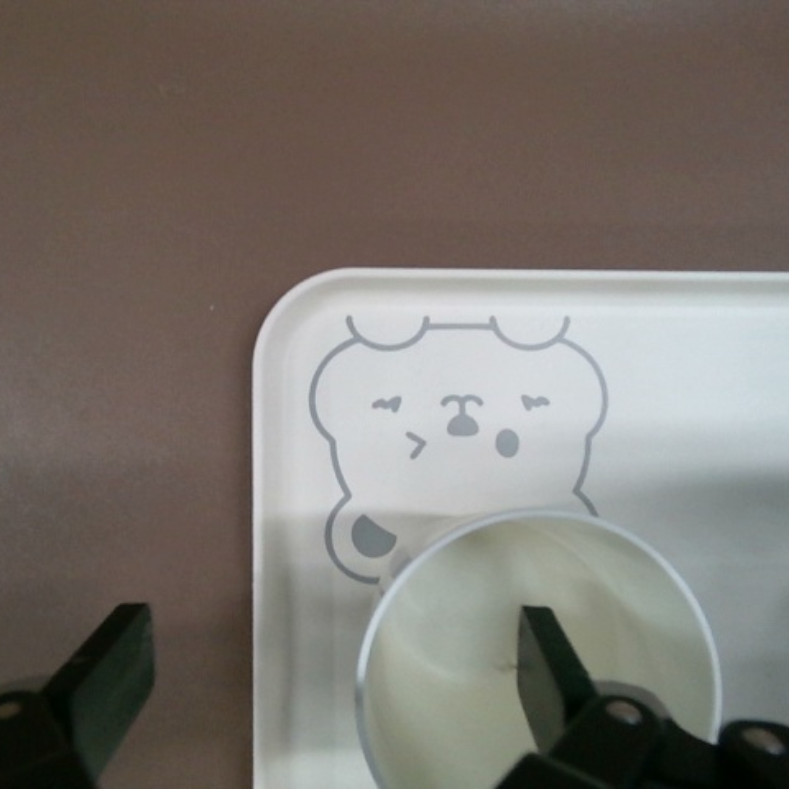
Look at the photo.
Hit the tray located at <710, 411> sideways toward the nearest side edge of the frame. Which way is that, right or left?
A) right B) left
A

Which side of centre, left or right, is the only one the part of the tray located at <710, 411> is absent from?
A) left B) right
A

